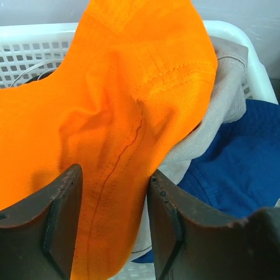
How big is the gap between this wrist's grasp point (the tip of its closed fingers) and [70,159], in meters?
0.032

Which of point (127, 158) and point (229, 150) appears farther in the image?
point (229, 150)

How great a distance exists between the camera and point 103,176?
151 millimetres

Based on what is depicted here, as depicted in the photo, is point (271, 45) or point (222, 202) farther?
point (271, 45)

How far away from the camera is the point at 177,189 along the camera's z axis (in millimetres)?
106

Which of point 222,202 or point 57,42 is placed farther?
point 57,42

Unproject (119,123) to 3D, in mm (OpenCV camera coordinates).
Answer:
(-13, -10, 158)

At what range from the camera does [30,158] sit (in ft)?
0.528

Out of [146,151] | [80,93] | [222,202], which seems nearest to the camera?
[146,151]

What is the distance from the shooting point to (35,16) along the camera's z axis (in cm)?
31.3

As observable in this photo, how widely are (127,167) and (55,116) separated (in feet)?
0.217

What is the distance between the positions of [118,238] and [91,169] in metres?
0.044

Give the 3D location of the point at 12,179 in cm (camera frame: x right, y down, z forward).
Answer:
(-8.3, 2.6, 15.7)

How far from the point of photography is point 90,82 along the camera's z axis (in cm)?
17.2

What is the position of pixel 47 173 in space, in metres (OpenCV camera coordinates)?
(-0.059, 0.021, 0.156)

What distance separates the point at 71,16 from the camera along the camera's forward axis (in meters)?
0.315

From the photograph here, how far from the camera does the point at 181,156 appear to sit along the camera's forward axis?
14.7cm

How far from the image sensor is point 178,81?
0.137 meters

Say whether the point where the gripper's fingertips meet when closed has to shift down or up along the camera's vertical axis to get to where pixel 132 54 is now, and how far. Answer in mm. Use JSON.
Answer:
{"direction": "up", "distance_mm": 69}

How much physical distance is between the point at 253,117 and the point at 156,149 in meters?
0.169

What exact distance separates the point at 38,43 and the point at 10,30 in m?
0.030

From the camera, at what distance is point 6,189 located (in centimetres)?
15.5

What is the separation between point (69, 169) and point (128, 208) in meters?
0.038

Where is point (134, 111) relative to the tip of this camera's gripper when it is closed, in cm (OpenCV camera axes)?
(1.3, -3.6, 0.1)

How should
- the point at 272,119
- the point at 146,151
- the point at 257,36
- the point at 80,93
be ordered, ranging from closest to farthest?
the point at 146,151, the point at 80,93, the point at 272,119, the point at 257,36

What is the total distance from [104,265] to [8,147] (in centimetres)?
10.0

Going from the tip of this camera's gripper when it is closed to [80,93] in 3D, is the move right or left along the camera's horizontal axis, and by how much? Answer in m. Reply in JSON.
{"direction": "left", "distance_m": 0.026}
